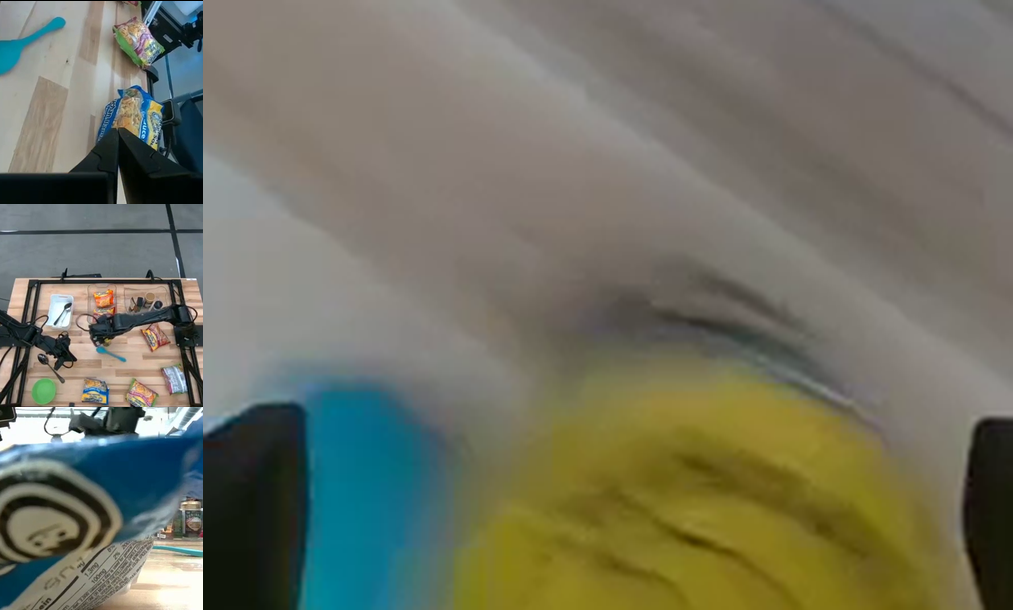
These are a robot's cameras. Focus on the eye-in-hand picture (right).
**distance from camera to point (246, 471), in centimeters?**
around 8.9 centimeters

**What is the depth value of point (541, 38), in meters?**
around 0.216 meters

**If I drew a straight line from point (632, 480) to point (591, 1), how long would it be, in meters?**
around 0.121 meters

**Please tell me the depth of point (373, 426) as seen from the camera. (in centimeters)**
around 21.9 centimeters

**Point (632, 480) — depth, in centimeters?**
around 11.3 centimeters

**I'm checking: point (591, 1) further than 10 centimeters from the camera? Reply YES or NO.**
YES

